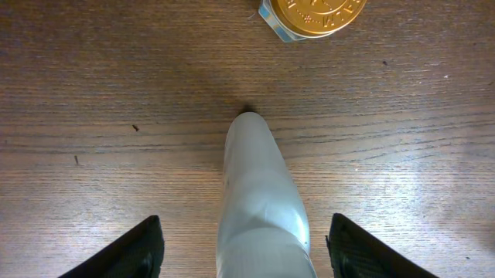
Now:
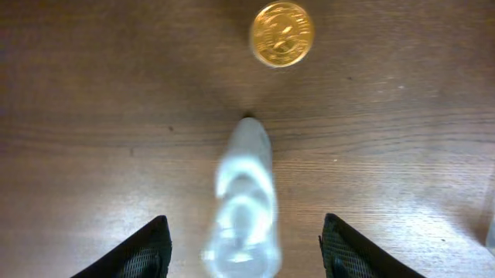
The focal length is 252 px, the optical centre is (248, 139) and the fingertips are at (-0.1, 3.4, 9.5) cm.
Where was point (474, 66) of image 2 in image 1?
out of view
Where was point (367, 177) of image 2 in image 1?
[391, 190]
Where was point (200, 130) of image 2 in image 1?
[179, 129]
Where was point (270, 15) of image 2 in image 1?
out of view
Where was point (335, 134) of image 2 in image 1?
[359, 136]
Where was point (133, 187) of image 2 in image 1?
[80, 209]
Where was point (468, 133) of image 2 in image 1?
out of view
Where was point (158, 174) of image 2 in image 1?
[117, 190]
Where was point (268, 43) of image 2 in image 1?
out of view
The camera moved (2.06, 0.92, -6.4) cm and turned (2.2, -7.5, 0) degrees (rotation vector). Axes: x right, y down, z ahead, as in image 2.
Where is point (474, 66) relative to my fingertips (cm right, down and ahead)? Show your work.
Same point in image 1: out of view, so can't triangulate
Depth ≈ 19.9 cm
Right of the camera ≈ 18.1 cm
Down from the camera ≈ -5.9 cm
Offset = (right, down, depth) - fingertips = (18.1, -5.9, 19.9) - (-0.1, 3.4, 9.5) = (18.2, -9.3, 10.4) cm
Between the fingers? no
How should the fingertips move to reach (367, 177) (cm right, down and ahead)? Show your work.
Same point in image 1: (391, 190)
Lens distortion: small
With the camera's turn undone = (391, 190) rotated by (-2.2, 7.5, 0) degrees = (440, 205)
Shift in x = 440 - 367 = 73 px
Pixels from centre = 440 - 248 = 192 px
Depth = (focal length · move right - pixels from centre · move ahead) / shift = (252 · 2.06 - 192 · (-6.4)) / 73 = (519.12 - (-1228.8)) / 73 = 1747.92 / 73 = 23.9 cm
Right of the camera ≈ 11.5 cm
Down from the camera ≈ 3.7 cm
Offset = (right, down, depth) - fingertips = (11.5, 3.7, 23.9) - (-0.1, 3.4, 9.5) = (11.6, 0.3, 14.4) cm
Between the fingers? no
